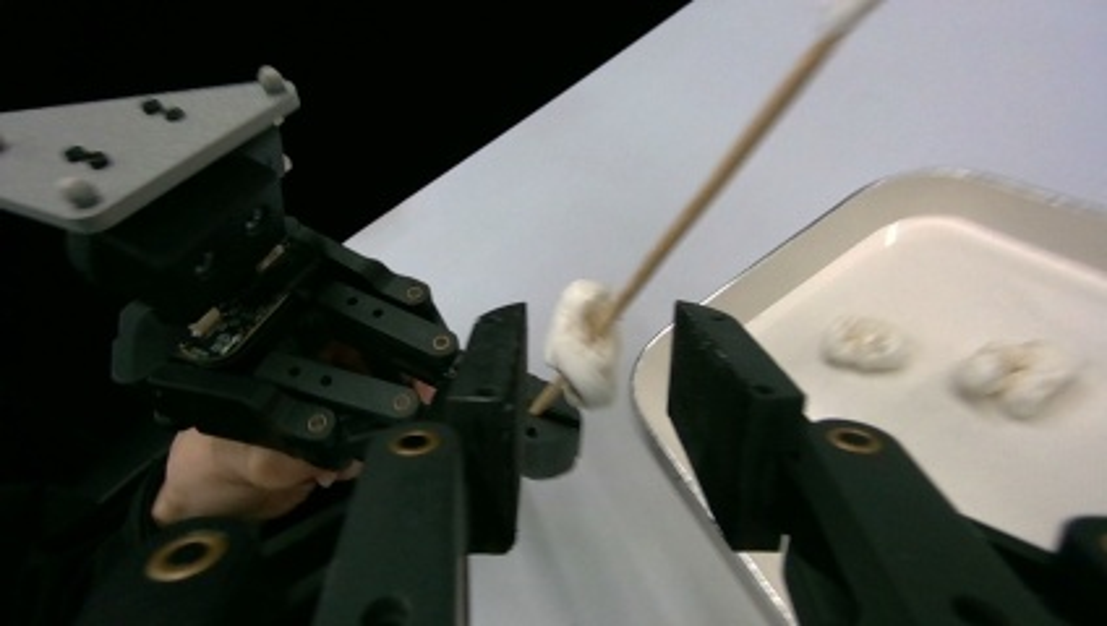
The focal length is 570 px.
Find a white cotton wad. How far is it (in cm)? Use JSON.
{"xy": [583, 356], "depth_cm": 9.8}
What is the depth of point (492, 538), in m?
0.076
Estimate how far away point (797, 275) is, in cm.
22.9
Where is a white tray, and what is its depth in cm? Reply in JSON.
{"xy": [959, 254], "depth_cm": 20.4}
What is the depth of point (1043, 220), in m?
0.185
